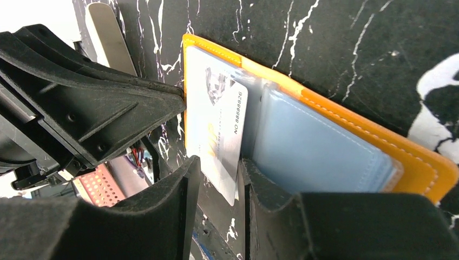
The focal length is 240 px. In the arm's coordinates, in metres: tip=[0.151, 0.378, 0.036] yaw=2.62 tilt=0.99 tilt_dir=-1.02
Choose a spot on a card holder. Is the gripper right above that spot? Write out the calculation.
Card holder: at (431, 173)
Going straight down, the gripper lands at: (224, 157)
Error right in the picture: about 0.096 m
Error up in the picture: about 0.038 m (measured parallel to the ground, though from here the point appears below the landing spot)
Picture right, in the arm's axes = (cos(yaw), sin(yaw)) = (cos(2.62), sin(2.62)) = (-0.867, 0.498)
Picture up, in the arm's axes = (-sin(yaw), cos(yaw)) = (-0.498, -0.867)
Move = error right * picture right + error up * picture up = 0.096 * (-0.867, 0.498) + 0.038 * (-0.498, -0.867) = (-0.102, 0.015) m
Goal = tip + move = (0.151, 0.378) + (-0.102, 0.015) = (0.049, 0.393) m
Length of the move = sqrt((-0.102)^2 + 0.015^2) = 0.103 m
Lined up (within 0.02 m)? 0.103 >= 0.02, so no
